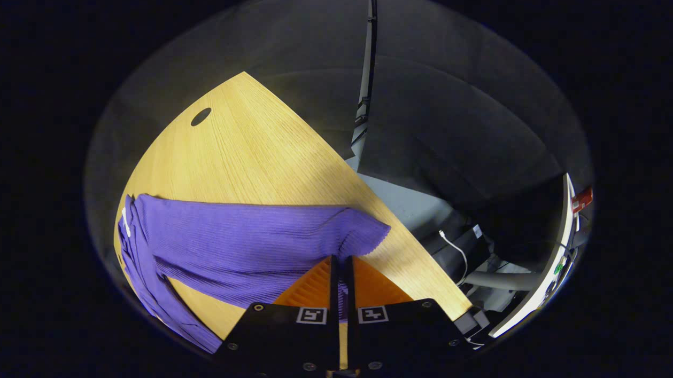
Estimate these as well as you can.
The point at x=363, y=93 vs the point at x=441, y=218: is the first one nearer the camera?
Yes
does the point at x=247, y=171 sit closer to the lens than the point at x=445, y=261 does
Yes
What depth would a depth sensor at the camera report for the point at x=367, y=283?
The point at x=367, y=283 appears at a camera distance of 3.3 inches.
